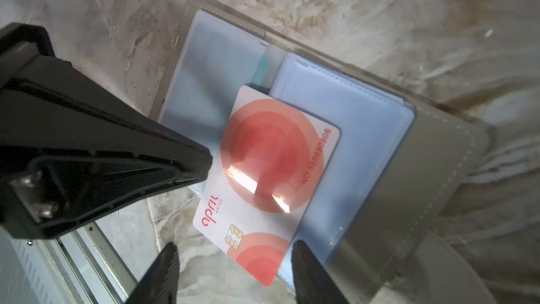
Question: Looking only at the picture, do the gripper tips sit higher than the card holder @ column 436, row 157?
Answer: No.

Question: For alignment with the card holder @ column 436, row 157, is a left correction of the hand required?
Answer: No.

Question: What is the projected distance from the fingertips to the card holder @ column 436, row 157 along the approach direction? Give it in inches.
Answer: Around 0.7 inches.

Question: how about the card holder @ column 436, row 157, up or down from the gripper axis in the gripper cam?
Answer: Up.

